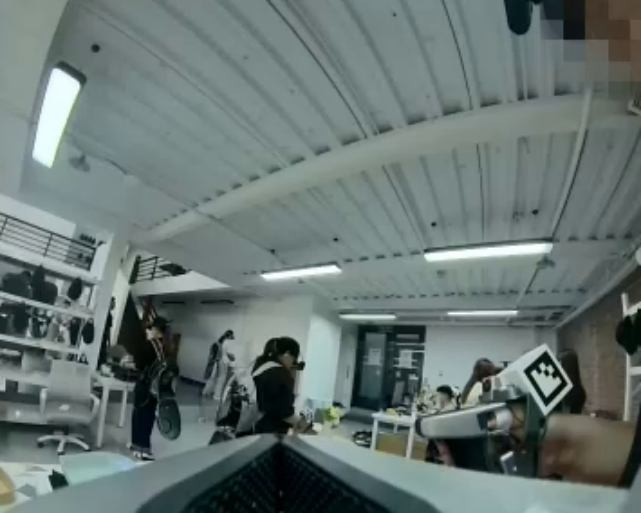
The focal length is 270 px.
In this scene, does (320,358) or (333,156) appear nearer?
(333,156)

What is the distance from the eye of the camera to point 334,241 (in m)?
3.532

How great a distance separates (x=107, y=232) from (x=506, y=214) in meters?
4.677

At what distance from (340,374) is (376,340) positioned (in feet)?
3.311

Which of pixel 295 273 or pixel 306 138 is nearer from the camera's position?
pixel 306 138

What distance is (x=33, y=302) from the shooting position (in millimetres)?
1832

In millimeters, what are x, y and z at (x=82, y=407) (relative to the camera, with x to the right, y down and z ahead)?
(-2301, 1411, 1774)

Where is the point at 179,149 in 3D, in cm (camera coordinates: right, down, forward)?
(-116.6, -96.3, 212.0)

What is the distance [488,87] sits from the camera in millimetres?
1436

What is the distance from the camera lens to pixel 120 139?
1949 mm

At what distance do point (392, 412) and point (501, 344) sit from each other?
10.144ft

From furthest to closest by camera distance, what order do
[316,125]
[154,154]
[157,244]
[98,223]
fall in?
[157,244] → [98,223] → [154,154] → [316,125]

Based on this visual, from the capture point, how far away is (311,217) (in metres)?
3.069

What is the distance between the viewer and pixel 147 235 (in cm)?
342.1

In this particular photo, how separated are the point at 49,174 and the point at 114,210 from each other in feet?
3.170

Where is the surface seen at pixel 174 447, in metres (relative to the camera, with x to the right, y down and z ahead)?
(-1.680, 2.222, 2.414)

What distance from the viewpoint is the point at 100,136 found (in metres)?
1.877

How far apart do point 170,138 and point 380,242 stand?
253.8cm

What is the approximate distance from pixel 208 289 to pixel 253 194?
329.5 cm

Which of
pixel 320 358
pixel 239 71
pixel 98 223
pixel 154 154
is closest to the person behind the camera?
pixel 239 71

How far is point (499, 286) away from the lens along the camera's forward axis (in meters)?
4.191

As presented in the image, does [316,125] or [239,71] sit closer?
[239,71]

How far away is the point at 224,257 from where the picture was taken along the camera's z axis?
14.219 feet
